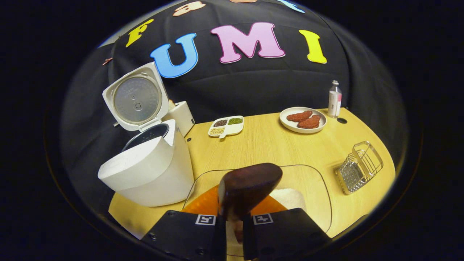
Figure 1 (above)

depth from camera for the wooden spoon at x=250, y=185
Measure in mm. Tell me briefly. Around 54 mm.
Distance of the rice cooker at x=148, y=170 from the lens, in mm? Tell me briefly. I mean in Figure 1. About 152 mm from the camera.
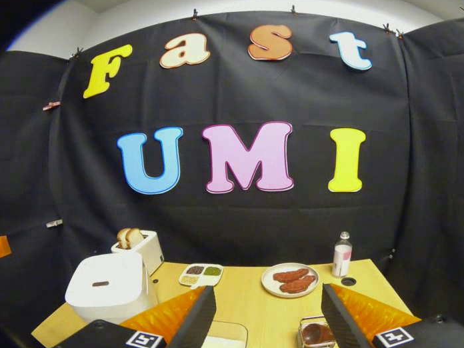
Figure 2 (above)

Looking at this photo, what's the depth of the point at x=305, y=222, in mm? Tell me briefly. Depth: 849 mm.
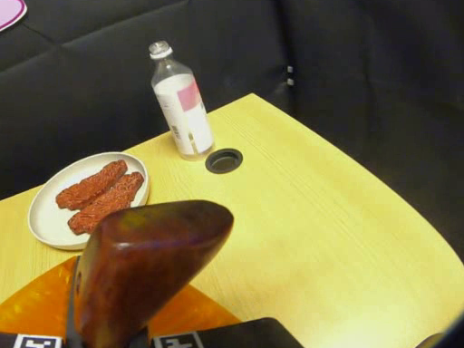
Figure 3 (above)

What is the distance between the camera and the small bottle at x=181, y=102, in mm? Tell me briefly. Depth: 370 mm.
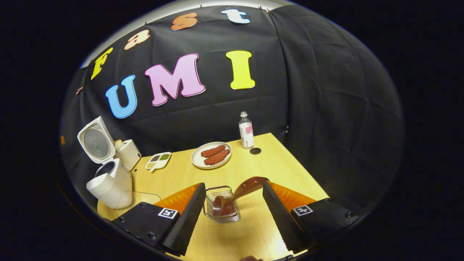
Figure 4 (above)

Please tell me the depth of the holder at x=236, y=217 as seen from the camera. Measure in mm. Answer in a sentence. The camera is 199 mm from the holder at x=236, y=217.
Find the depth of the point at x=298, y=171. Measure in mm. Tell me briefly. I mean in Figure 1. Roughly 247 mm.
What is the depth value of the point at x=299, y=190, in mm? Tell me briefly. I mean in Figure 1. Roughly 190 mm.
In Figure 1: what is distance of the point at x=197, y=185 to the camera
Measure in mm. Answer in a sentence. Its depth is about 271 mm.
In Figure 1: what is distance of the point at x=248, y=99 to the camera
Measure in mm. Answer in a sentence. It's roughly 623 mm from the lens.
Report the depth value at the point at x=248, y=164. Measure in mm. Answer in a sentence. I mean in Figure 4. That's 450 mm.
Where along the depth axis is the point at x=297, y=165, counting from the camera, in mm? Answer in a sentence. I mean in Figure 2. I'd estimate 839 mm.
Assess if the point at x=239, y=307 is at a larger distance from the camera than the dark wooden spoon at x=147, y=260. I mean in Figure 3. yes
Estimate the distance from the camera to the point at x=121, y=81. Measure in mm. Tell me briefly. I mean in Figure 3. 537 mm.
